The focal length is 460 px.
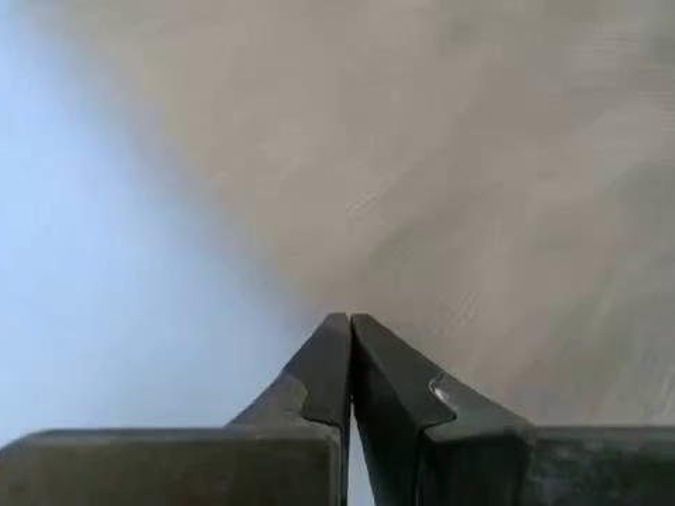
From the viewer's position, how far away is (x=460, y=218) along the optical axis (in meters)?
0.150

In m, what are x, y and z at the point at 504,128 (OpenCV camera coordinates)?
(0.055, -0.041, 0.156)

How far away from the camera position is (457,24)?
0.162 meters

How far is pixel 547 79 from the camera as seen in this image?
0.159m

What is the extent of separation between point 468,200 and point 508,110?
3.5 centimetres

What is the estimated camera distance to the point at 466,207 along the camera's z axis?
15.1cm

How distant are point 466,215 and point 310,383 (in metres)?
0.097

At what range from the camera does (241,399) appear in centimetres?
13.7

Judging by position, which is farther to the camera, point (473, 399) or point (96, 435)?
point (473, 399)

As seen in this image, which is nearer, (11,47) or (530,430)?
(530,430)

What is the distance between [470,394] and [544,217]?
99 millimetres

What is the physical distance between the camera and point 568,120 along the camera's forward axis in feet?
0.515

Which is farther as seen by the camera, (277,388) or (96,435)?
(277,388)

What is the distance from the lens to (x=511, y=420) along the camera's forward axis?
6.2cm

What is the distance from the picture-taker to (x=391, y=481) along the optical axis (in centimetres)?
7.2

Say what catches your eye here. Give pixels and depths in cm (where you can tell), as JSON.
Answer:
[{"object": "blue-grey tabletop", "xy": [6, 241]}, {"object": "taupe towel", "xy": [468, 183], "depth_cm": 15.2}]

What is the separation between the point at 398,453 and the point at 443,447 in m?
0.018

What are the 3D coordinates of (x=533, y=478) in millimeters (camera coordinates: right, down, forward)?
(16, 18, 37)
